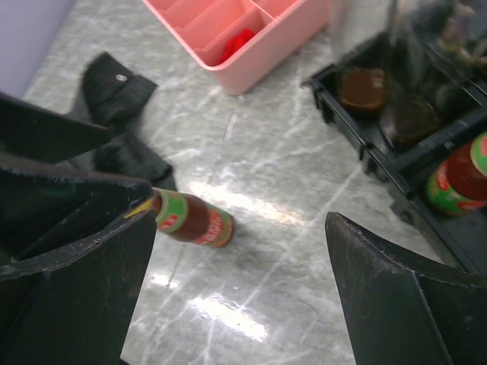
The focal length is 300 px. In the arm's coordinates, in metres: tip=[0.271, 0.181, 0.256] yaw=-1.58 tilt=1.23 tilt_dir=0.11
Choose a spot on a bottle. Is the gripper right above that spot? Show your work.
Bottle: pixel (185, 217)
Going straight down, the gripper lands at: (310, 257)
Gap right in the picture ~ -0.101 m
Gap up in the picture ~ 0.031 m
Picture right, in the arm's axes = (cos(yaw), sin(yaw)) = (cos(-1.58), sin(-1.58)) = (-0.009, -1.000)
Picture up, in the arm's axes = (-sin(yaw), cos(yaw)) = (1.000, -0.009)
Move = gap right * picture right + gap up * picture up = -0.101 * (-0.009, -1.000) + 0.031 * (1.000, -0.009) = (0.032, 0.101) m
Target = tip + move = (0.271, 0.181) + (0.032, 0.101) = (0.303, 0.282) m
Length of the move = sqrt(0.032**2 + 0.101**2) = 0.106 m
Lined up (within 0.02 m)? 0.106 >= 0.02, so no
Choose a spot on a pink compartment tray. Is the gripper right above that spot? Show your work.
Pink compartment tray: pixel (203, 24)
Going straight down, the gripper lands at: (310, 257)
Gap right in the picture ~ -0.132 m
Gap up in the picture ~ 0.352 m
Picture right, in the arm's axes = (cos(yaw), sin(yaw)) = (cos(-1.58), sin(-1.58)) = (-0.009, -1.000)
Picture up, in the arm's axes = (-sin(yaw), cos(yaw)) = (1.000, -0.009)
Move = gap right * picture right + gap up * picture up = -0.132 * (-0.009, -1.000) + 0.352 * (1.000, -0.009) = (0.353, 0.129) m
Target = tip + move = (0.271, 0.181) + (0.353, 0.129) = (0.624, 0.310) m
Length of the move = sqrt(0.353**2 + 0.129**2) = 0.376 m
Lined up (within 0.02 m)? 0.376 >= 0.02, so no
